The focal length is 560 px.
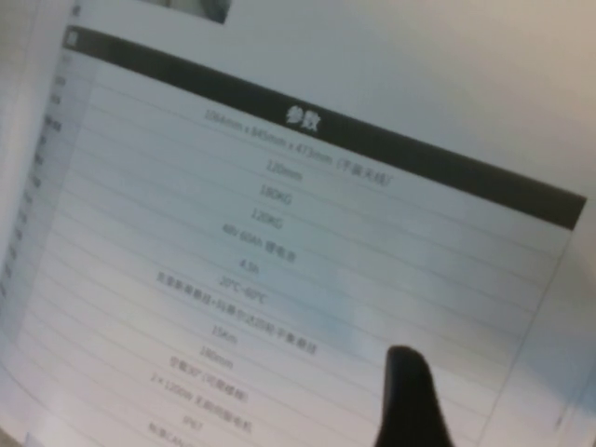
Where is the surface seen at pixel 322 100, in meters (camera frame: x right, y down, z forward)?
(0.007, -0.038, 0.157)

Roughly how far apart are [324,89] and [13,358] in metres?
0.14

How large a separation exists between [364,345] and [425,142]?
56 millimetres

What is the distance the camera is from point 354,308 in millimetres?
153

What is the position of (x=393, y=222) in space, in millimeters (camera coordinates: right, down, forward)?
(26, -4, 150)

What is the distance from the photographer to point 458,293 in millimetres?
145

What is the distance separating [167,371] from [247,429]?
31 mm

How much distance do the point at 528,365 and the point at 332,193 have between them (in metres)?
0.07

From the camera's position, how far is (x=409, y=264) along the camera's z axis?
14.9 centimetres

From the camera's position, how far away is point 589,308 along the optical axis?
0.14 meters

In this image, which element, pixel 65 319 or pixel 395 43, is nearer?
pixel 395 43

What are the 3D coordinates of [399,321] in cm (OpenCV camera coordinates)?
(2.7, 2.3, 15.0)

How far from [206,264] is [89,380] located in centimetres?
5.9

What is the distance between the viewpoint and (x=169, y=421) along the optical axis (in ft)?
0.57

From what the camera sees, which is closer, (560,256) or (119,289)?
(560,256)

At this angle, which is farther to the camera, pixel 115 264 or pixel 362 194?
pixel 115 264

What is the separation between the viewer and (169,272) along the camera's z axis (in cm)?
17.4

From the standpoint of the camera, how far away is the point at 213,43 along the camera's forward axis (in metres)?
0.17

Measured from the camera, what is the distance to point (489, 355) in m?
0.14

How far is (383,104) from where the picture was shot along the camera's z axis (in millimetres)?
151
